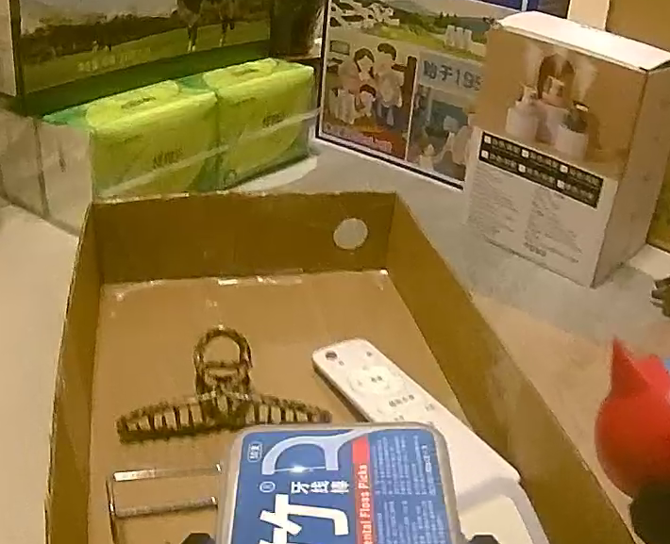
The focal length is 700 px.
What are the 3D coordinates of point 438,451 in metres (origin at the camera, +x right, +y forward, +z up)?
(0.023, 0.154, -0.040)

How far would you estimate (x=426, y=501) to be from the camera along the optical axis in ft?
0.460

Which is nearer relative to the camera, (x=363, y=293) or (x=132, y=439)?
(x=132, y=439)

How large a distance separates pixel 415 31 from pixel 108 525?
51.1 cm

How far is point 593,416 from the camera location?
1.292 ft

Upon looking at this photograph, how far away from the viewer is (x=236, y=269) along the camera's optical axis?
484mm

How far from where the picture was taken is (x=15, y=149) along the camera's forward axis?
1.774 feet

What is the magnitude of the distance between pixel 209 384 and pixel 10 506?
0.126 metres

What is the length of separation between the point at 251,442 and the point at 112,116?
1.336ft

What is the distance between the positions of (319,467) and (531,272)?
42.4 centimetres

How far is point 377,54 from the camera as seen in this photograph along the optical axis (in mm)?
666

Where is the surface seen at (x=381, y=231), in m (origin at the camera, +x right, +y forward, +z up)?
(0.033, 0.497, 0.029)

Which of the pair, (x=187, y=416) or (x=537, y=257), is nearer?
(x=187, y=416)

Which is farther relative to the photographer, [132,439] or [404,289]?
[404,289]

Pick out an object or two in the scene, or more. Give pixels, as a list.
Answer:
- cardboard tray (69, 385)

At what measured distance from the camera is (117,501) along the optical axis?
1.003 feet

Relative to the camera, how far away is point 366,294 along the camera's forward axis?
1.575ft

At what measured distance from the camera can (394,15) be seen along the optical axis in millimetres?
638
